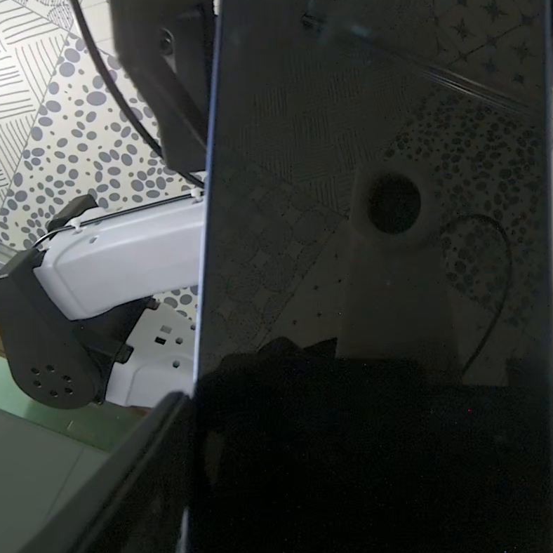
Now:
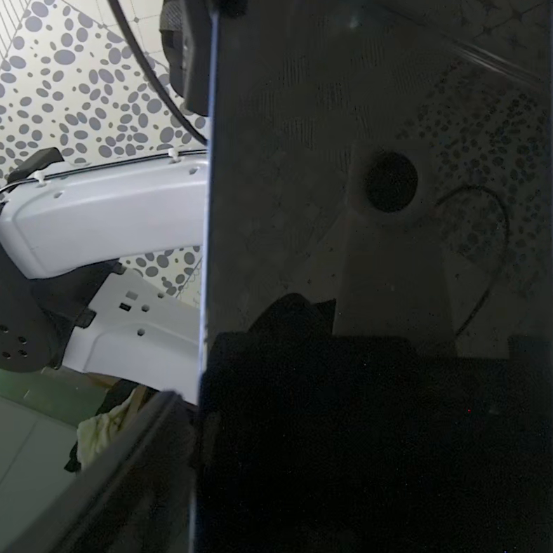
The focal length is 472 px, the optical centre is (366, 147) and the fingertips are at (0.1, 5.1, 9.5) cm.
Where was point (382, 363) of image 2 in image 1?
[395, 385]
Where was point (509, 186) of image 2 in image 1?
[493, 211]
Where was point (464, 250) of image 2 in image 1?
[452, 278]
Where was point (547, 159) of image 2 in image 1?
[534, 180]
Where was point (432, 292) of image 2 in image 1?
[436, 317]
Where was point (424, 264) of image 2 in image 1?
[425, 289]
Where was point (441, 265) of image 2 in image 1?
[444, 289]
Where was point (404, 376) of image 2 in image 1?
[409, 397]
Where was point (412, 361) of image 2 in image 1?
[419, 382]
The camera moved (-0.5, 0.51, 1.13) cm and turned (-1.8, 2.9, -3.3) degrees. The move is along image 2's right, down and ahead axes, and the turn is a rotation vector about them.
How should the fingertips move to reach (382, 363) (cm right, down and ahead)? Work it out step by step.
Same point in image 1: (395, 385)
Lens distortion: small
Without the rotation = (395, 385) rotated by (1.8, -2.9, 3.3) degrees = (358, 367)
Parallax in x = 358 − 382 = -24 px
Pixels from centre = 358 − 366 = -8 px
Depth = (focal length × move right − pixels from centre × move ahead) / parallax = (472 × (-0.5) − (-8) × 1.13) / (-24) = (-236 − (-9.04)) / (-24) = -226.96 / (-24) = 9.5 cm
Right of the camera ≈ 0.3 cm
Down from the camera ≈ 4.1 cm
From the fingertips = (right, down, depth) − fingertips = (0.3, 4.1, 9.5) − (0.1, 5.1, 9.5) = (0.2, -1.0, 0.0) cm
Would the fingertips close on that exact spot? yes
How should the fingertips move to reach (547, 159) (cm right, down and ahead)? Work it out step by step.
Same point in image 1: (534, 180)
Lens distortion: small
Without the rotation = (534, 180) rotated by (1.8, -2.9, 3.3) degrees = (506, 173)
Parallax in x = 506 − 547 = -41 px
Pixels from centre = 506 − 366 = 140 px
Depth = (focal length × move right − pixels from centre × move ahead) / parallax = (472 × (-0.5) − 140 × 1.13) / (-41) = (-236 − 158.2) / (-41) = -394.2 / (-41) = 9.6 cm
Right of the camera = (x − centre x) × depth / focal length = (547 − 366) × 9.6 / 472 = 3.7 cm
Down from the camera = (y − centre y) × depth / focal length = (159 − 147) × 9.6 / 472 = 0.2 cm
From the fingertips = (right, down, depth) − fingertips = (3.7, 0.2, 9.6) − (0.1, 5.1, 9.5) = (3.6, -4.9, 0.1) cm
Would the fingertips close on that exact spot? no
